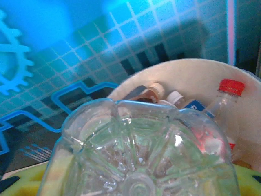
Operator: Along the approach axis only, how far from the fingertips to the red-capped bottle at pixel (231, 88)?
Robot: Counting only the direction the gripper points, the red-capped bottle at pixel (231, 88) is ahead of the jaw tips by 0.128 metres.
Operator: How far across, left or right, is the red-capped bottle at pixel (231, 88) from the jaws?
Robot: Laterally, the red-capped bottle at pixel (231, 88) lies away from the gripper tips by 0.131 metres right.
